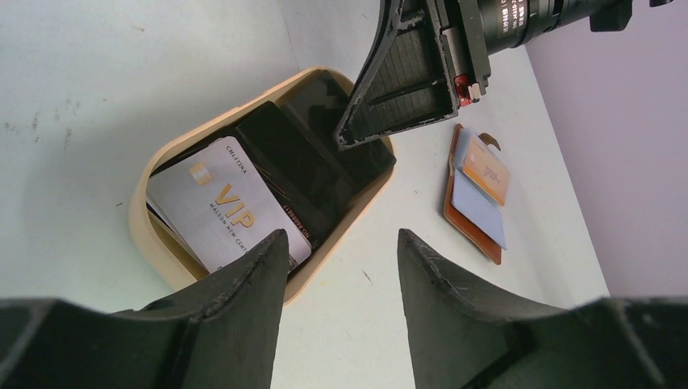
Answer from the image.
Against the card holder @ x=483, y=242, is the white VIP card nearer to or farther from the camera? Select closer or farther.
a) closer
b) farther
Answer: a) closer
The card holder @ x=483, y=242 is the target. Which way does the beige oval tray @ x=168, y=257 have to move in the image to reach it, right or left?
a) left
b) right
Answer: b) right
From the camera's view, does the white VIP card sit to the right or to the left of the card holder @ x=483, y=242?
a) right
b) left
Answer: b) left
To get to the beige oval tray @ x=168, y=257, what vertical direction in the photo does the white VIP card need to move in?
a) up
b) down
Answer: b) down
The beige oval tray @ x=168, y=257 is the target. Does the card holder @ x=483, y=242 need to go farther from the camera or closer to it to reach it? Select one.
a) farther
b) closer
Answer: b) closer
